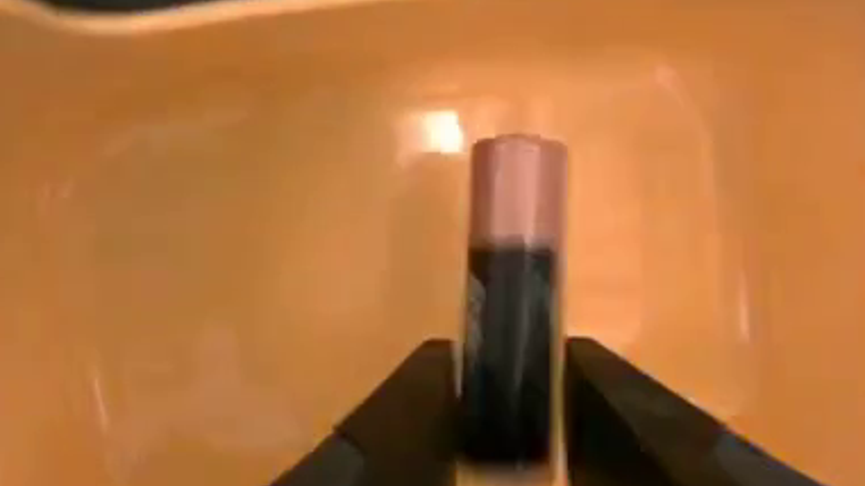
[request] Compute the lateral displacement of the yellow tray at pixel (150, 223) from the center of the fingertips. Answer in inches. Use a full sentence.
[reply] The left/right gap between the gripper fingers and the yellow tray at pixel (150, 223) measures 2.3 inches to the left.
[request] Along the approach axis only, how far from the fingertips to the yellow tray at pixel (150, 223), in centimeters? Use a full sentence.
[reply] Ignoring sideways offset, the yellow tray at pixel (150, 223) is ahead of the fingertips along the approach axis by 2.7 centimeters.
